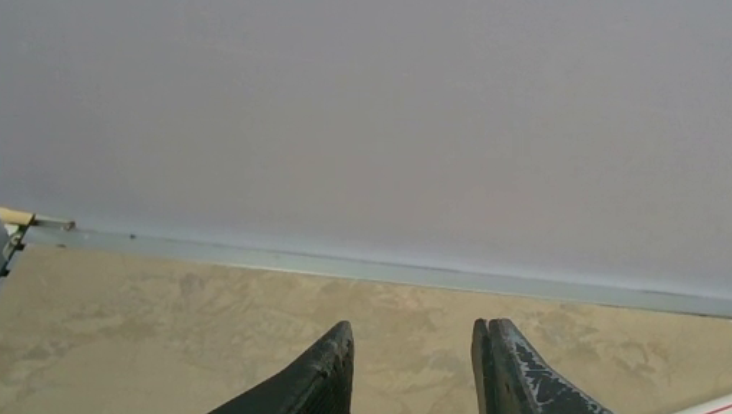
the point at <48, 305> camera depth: 57 centimeters
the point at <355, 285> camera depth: 60 centimeters
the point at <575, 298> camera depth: 60 centimeters
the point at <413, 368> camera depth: 54 centimeters
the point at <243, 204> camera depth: 58 centimeters
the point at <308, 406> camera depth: 10 centimeters
